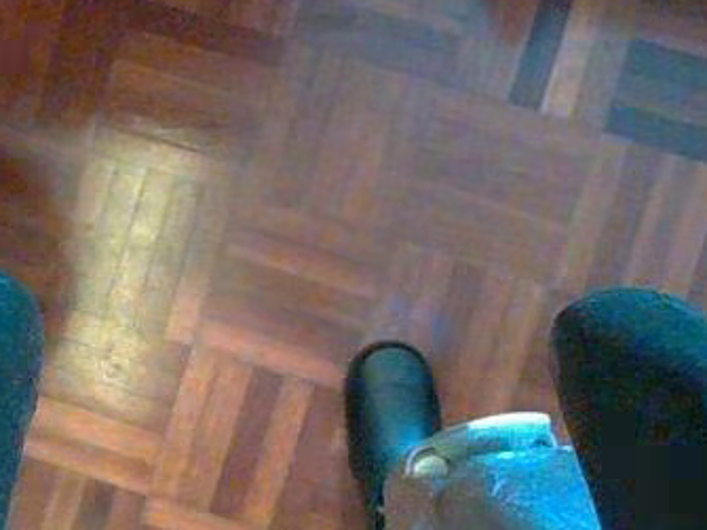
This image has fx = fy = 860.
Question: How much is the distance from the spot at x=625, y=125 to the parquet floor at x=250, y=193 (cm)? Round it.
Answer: Somewhere around 29 cm.

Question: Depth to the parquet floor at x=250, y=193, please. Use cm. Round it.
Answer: Maybe 65 cm.

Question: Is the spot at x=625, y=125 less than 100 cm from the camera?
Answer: Yes.

